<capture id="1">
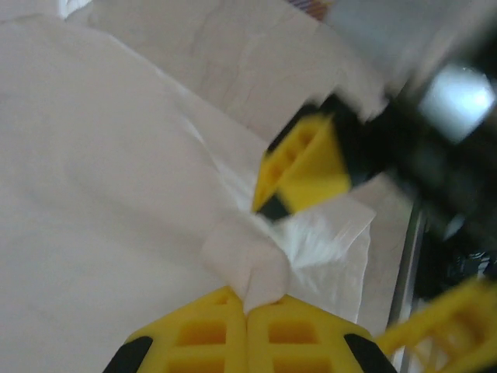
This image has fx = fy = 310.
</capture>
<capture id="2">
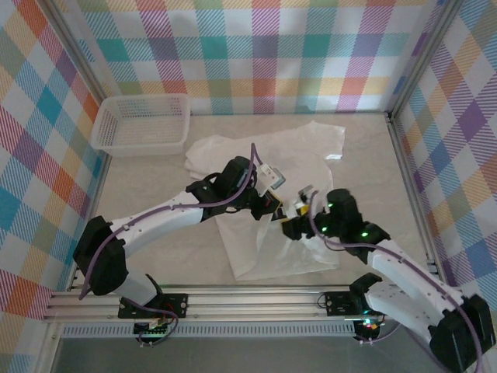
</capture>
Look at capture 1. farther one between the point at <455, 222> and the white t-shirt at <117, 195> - the white t-shirt at <117, 195>
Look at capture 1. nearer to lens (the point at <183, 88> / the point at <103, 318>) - the point at <103, 318>
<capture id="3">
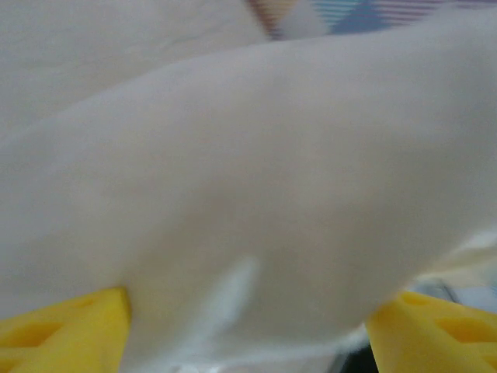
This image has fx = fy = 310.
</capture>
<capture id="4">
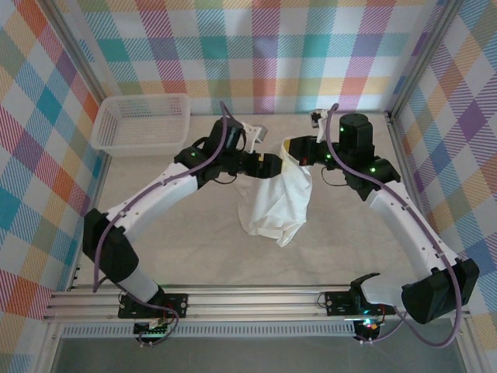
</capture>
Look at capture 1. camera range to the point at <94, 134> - 0.295 m
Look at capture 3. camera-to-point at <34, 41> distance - 0.338 m
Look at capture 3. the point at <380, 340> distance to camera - 0.086 m
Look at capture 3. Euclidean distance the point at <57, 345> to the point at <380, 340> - 0.082 m
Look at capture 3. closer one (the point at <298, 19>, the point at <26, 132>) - the point at <26, 132>
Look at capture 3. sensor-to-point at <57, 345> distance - 0.062 m
